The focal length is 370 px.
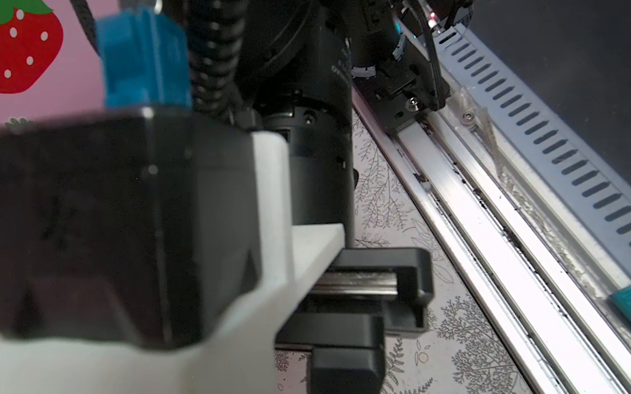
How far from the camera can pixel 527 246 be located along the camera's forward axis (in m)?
0.330

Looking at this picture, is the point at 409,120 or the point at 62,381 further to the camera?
the point at 409,120

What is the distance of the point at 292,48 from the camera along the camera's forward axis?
0.429ft

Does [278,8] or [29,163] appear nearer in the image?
[29,163]

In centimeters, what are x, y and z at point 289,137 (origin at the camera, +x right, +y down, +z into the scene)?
(-1.1, -2.0, 14.1)

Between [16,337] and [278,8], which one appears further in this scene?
[278,8]

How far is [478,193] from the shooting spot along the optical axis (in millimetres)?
361

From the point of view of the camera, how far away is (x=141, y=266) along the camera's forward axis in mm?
37

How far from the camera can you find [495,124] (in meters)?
0.375

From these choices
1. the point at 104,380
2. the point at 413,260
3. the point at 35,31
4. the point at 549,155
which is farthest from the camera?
the point at 35,31

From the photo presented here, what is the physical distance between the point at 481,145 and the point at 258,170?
0.344 meters

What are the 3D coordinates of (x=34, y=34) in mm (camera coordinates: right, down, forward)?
(-444, -241, 533)

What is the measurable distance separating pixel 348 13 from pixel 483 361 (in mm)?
259

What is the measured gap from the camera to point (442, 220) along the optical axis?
35.9 centimetres

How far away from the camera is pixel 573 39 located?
1.262 feet

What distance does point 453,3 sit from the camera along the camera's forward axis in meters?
0.440

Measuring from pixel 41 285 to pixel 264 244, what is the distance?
0.036 m

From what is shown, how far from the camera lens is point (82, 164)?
38 mm

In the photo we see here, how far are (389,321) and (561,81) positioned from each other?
0.344 metres

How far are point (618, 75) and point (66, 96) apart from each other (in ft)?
2.485

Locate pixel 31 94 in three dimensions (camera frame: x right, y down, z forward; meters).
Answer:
(-0.506, -0.172, 0.595)

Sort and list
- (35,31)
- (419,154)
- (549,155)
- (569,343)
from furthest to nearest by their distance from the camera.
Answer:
(35,31), (419,154), (549,155), (569,343)

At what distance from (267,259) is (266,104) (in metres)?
0.092
